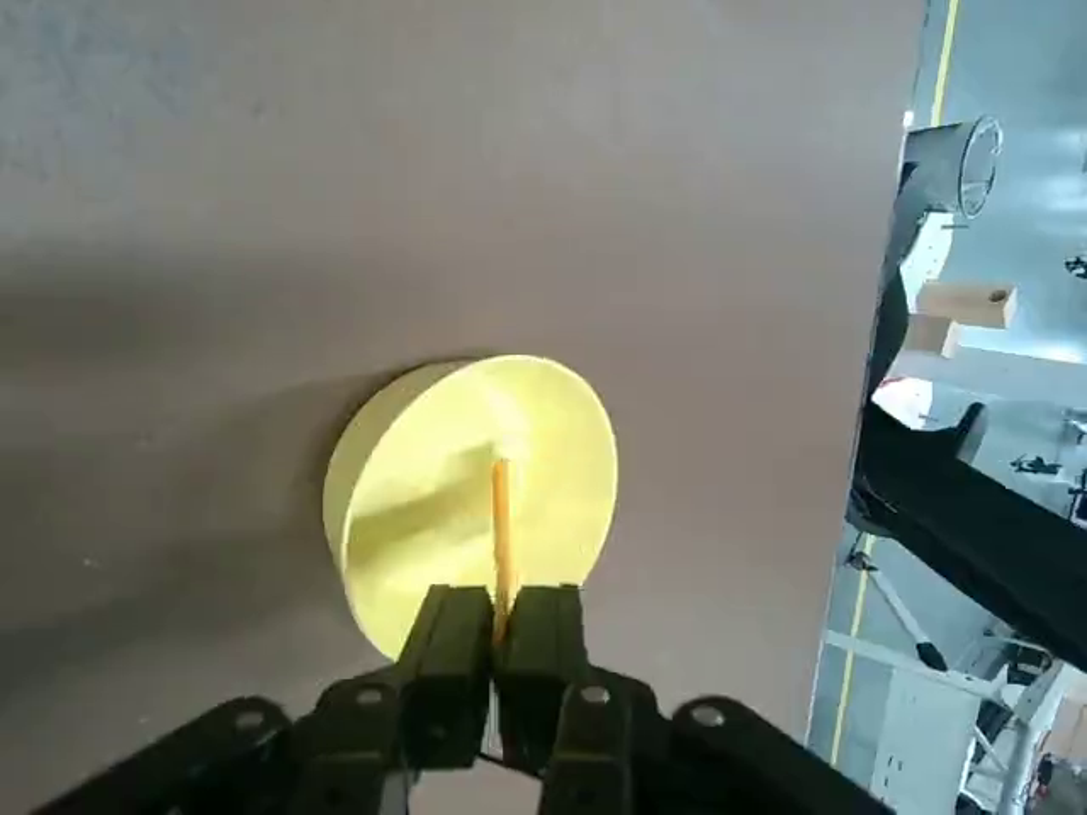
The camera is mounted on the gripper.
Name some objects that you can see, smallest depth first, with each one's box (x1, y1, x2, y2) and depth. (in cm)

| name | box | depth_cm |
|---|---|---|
| yellow bowl | [323, 355, 617, 659] | 26.1 |
| gray trash bin | [904, 117, 1002, 217] | 169.4 |

